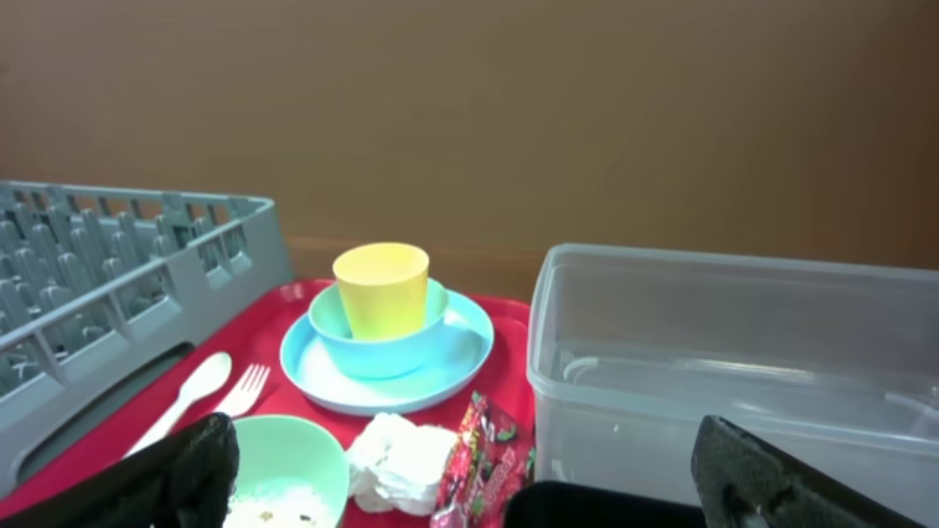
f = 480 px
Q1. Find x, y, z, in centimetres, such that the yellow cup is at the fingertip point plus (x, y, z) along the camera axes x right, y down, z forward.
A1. [-6.0, -1.7, 26.0]

